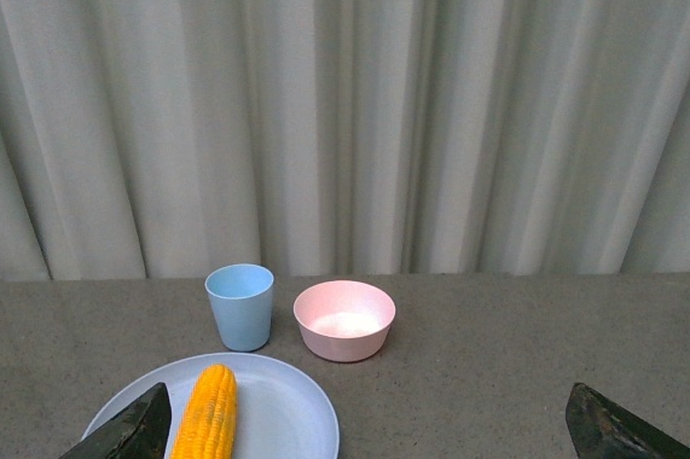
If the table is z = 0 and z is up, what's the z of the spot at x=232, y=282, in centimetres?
6.7 centimetres
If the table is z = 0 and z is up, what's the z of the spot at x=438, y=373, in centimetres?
0.0 centimetres
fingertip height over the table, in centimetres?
27.9 centimetres
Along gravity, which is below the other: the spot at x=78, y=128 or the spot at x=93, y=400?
the spot at x=93, y=400
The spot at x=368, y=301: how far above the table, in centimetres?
3.2 centimetres
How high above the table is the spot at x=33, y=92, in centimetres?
27.3 centimetres
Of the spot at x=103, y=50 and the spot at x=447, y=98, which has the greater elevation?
the spot at x=103, y=50
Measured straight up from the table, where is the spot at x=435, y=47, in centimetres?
31.1 centimetres
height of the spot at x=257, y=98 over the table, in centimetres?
25.3 centimetres
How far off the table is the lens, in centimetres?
34.8 centimetres
